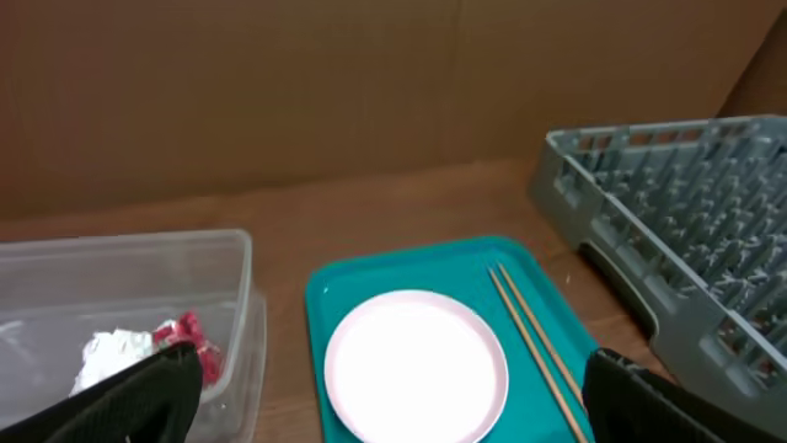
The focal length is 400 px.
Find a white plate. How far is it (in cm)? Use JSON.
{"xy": [416, 369], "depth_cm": 41.7}
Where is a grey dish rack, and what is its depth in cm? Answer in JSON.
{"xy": [659, 196], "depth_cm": 63.7}
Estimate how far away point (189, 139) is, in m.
0.58
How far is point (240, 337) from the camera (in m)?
0.33
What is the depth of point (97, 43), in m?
0.48
